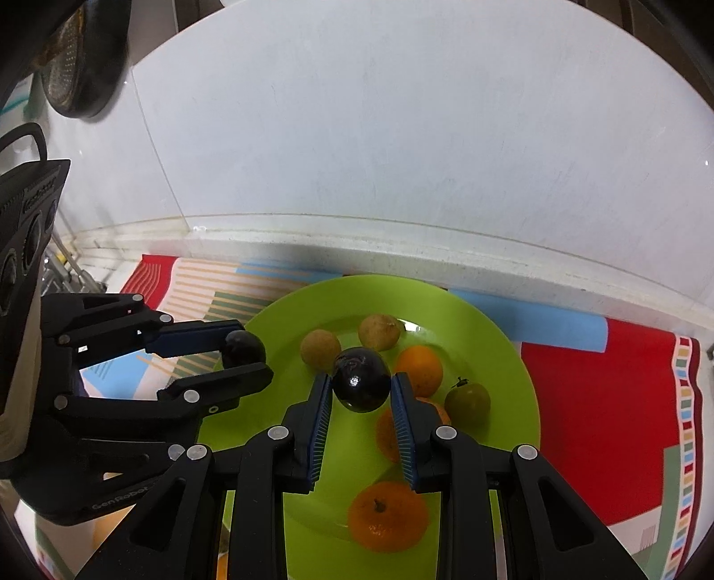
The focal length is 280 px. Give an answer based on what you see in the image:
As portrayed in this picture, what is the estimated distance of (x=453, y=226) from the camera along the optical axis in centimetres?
18.7

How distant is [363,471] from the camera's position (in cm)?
13.7

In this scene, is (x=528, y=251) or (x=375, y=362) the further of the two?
(x=528, y=251)

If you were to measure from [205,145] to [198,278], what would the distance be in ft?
0.447

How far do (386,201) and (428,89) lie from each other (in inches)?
3.41

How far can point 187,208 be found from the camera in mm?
234

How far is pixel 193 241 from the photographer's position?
249 mm

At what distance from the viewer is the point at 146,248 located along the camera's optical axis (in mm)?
281

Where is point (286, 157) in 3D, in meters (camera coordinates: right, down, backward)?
(-0.055, -0.110, -0.175)

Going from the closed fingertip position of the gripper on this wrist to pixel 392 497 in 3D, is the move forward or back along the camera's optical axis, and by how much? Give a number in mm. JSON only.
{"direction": "back", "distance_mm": 29}

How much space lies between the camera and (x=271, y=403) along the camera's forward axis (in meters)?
0.167

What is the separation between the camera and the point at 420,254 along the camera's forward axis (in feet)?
0.653

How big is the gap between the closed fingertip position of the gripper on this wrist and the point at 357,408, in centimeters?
1.7

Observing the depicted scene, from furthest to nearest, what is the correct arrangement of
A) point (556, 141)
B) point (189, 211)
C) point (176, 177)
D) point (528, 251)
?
point (189, 211), point (176, 177), point (528, 251), point (556, 141)

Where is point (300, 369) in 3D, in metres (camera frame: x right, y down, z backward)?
(-0.042, 0.043, -0.183)

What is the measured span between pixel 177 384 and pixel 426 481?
0.099 meters

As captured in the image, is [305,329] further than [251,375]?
Yes

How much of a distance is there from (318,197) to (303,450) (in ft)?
0.591

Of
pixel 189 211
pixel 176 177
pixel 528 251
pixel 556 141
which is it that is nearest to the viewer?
pixel 556 141

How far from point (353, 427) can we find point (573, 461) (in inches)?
6.13

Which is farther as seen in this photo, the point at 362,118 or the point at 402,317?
the point at 402,317

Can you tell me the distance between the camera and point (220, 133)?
0.165 meters

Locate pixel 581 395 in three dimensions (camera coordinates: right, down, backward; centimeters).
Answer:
(16.7, 6.7, -15.0)

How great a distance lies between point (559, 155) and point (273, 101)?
191mm

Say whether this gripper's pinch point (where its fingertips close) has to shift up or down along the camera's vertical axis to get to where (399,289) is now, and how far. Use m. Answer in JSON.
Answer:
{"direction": "up", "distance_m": 0.050}

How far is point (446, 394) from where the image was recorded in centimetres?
16.3

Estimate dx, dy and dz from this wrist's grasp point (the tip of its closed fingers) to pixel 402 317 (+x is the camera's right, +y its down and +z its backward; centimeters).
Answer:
(2.9, -2.9, -6.8)
